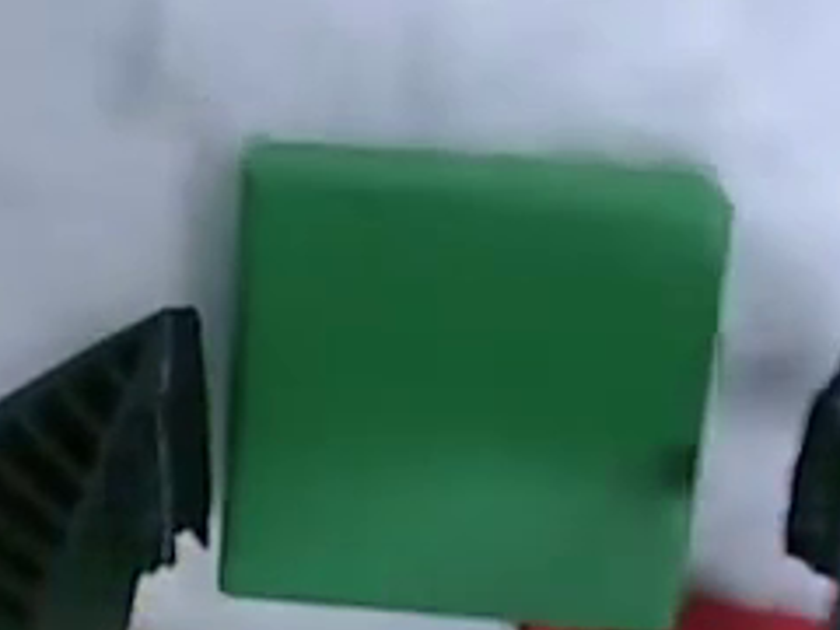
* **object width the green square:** 36 millimeters
